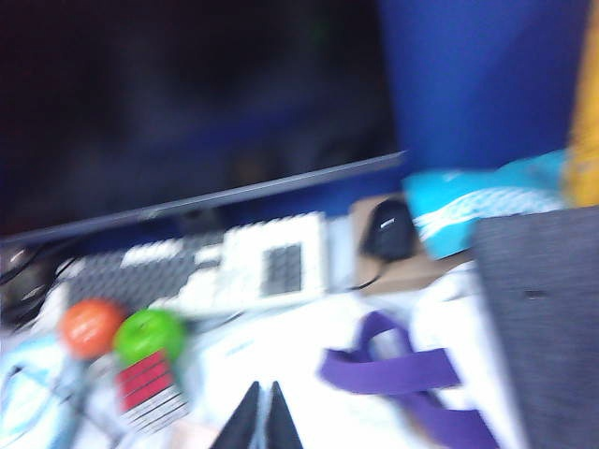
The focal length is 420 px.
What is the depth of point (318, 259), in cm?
56.8
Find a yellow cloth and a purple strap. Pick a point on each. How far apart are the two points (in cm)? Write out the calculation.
Yellow cloth: at (583, 161), depth ≈ 47.4 cm
Purple strap: at (404, 378), depth ≈ 37.5 cm
Difference in the image plane ≈ 30.2 cm
Depth difference = 47.4 − 37.5 = 9.9 cm
Straight-line distance = √(difference in the image plane² + depth difference²) = √(30.2² + 9.9²) = 31.8 cm
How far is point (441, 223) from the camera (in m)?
0.53
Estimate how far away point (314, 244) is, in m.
0.59
